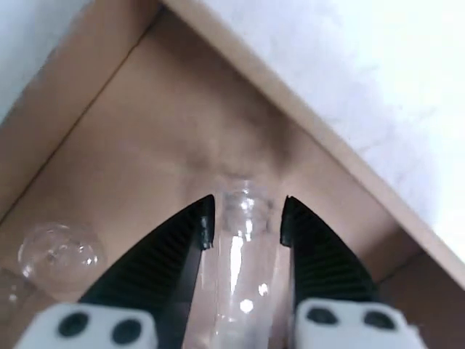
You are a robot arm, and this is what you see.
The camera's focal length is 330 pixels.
The real-world width of the upright bottle at 57,251 is close to 4.2 centimetres.
Relative to the camera, the upright bottle at 57,251 sits at a depth of 15.6 centimetres.
